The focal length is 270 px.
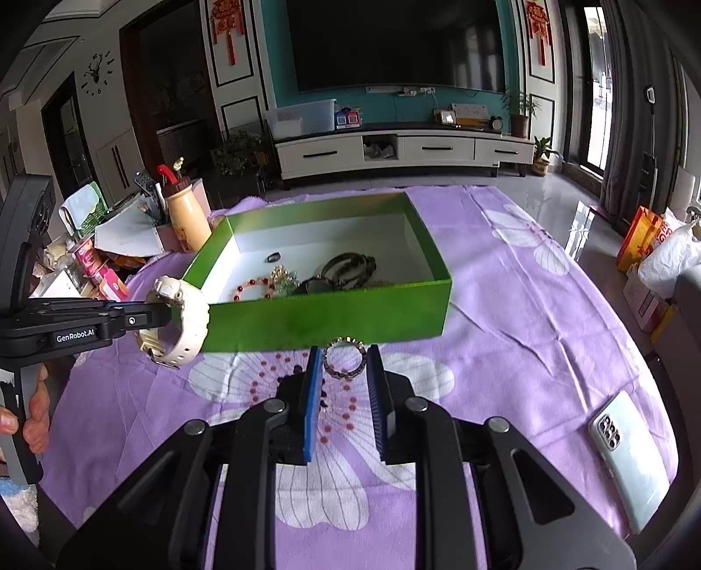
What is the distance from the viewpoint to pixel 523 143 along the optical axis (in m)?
1.596

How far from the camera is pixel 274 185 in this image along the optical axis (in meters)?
1.914

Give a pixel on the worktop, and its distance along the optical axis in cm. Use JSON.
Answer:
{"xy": [548, 316], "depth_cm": 25.2}

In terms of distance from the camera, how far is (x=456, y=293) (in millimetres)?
300

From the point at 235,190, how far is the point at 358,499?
188.3 centimetres

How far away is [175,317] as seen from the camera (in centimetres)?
18.6

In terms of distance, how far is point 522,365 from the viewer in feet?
0.704

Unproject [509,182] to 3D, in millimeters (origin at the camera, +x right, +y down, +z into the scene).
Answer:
(1303, -824, 1756)

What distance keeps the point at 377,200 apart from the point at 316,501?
36.4 centimetres

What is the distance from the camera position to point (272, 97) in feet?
5.407

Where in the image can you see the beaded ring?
(345, 358)

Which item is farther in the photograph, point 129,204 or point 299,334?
point 129,204

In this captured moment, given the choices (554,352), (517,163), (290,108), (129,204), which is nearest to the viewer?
(554,352)

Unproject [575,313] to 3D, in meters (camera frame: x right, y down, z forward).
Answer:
(0.287, 0.035, 0.245)

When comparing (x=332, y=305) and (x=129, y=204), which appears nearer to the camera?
(x=332, y=305)

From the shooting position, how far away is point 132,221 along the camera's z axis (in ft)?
1.439

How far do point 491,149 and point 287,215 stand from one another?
6.487ft

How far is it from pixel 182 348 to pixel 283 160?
1.855 metres

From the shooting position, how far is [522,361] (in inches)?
8.56
